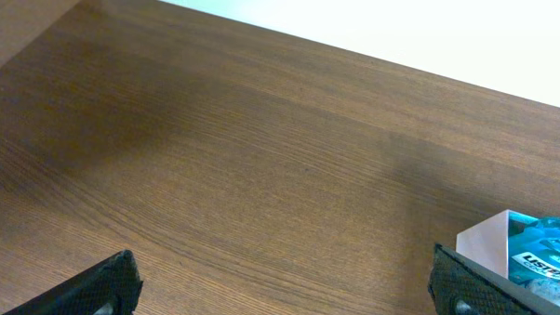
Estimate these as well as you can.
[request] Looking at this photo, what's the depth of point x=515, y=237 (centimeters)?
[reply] About 27.9cm
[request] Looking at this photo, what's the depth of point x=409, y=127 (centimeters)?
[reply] About 45.6cm
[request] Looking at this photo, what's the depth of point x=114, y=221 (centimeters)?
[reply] About 37.7cm
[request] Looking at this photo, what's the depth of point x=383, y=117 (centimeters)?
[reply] About 46.6cm
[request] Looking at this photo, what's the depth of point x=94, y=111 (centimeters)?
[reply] About 46.3cm
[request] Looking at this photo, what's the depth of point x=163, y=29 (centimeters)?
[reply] About 56.1cm
